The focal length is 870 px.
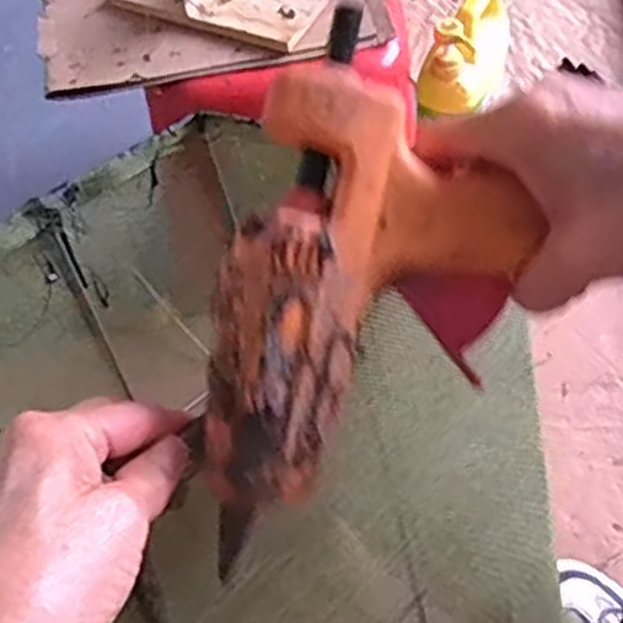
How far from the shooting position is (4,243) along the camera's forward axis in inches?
21.47

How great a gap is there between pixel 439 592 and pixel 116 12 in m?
0.602

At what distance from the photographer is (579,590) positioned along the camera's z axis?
0.729m

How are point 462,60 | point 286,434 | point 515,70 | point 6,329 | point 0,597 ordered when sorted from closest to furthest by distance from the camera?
point 0,597, point 286,434, point 6,329, point 462,60, point 515,70

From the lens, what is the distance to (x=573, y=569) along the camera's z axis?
0.743 meters

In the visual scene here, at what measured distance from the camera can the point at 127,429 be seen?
12.07 inches

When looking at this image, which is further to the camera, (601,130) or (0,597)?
(601,130)

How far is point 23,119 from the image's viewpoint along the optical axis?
3.886 ft

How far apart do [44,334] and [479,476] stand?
0.985ft

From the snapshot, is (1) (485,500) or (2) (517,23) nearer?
(1) (485,500)

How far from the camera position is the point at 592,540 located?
0.804 metres

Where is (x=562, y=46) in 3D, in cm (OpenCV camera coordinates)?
(34.7, -36.7, 119.1)

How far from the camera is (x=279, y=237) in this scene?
30.7 centimetres

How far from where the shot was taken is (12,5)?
129.8cm

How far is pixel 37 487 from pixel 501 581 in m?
0.363

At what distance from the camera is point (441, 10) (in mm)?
1241

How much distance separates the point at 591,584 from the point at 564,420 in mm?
179

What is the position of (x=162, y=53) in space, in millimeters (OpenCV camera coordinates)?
(-136, -235, 784)

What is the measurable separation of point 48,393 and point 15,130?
690mm

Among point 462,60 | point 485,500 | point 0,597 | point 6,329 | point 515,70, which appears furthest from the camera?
point 515,70

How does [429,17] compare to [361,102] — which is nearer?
[361,102]

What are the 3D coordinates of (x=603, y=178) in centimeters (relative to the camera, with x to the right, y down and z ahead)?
(9.8, -4.4, 29.0)
